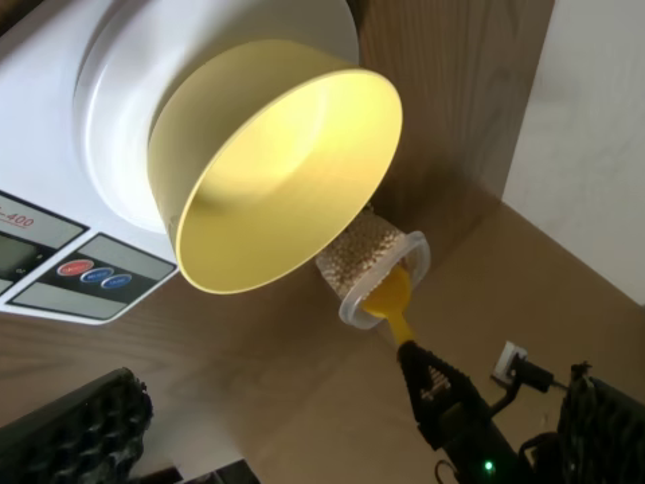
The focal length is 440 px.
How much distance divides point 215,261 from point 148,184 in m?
0.044

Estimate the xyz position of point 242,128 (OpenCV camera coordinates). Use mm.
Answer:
(-25, -36, 140)

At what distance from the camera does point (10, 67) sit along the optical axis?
0.478 ft

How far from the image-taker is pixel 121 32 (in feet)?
0.485

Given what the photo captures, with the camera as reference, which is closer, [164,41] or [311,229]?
[164,41]

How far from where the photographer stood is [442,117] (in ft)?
1.471

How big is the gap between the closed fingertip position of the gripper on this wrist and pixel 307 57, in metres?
0.118

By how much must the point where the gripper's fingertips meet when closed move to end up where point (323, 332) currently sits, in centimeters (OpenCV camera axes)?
(-0.5, 10.9, 59.8)

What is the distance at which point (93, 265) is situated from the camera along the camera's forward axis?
235 millimetres

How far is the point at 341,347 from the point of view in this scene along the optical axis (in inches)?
31.27

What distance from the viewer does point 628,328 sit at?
80.9 centimetres

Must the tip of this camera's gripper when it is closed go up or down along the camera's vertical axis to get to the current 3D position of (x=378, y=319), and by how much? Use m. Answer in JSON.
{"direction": "down", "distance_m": 0.056}

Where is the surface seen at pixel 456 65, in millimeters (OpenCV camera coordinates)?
(122, -162, 390)

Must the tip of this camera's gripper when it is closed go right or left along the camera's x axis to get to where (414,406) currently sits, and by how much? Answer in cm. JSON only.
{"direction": "right", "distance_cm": 8.5}

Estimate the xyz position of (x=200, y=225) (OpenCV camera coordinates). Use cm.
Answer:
(-5.7, -0.8, 21.0)

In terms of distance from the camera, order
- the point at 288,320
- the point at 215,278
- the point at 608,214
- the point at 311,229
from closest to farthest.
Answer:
1. the point at 215,278
2. the point at 311,229
3. the point at 288,320
4. the point at 608,214

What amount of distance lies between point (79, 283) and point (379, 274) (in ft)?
0.816

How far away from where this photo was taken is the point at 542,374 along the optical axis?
1.353 feet

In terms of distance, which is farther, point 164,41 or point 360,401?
point 360,401

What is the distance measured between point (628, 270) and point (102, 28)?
86.1cm

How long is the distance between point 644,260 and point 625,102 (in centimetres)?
33.8

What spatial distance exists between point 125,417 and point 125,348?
11.28 inches

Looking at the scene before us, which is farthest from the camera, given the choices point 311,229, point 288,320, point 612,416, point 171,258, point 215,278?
point 288,320

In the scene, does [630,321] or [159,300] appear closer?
[159,300]

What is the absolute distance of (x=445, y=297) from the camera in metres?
0.852

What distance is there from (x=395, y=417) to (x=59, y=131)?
71.1 centimetres

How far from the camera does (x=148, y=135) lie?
0.178 m
